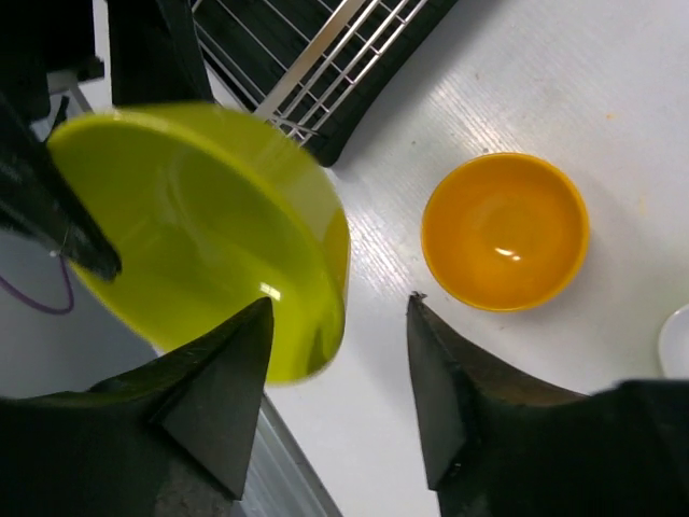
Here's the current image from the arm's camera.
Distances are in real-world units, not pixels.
Pixel column 568, row 27 lies at a distance from pixel column 565, row 123 of about seven centimetres.
Along the camera's viewing axis, pixel column 565, row 123 is thirty-three centimetres out.
Looking through the camera, pixel column 36, row 346 is about fifty-seven centimetres away.
In camera coordinates, pixel column 509, row 219 has a depth of thirty-two centimetres.
The depth of pixel column 478, row 162 is thirty centimetres.
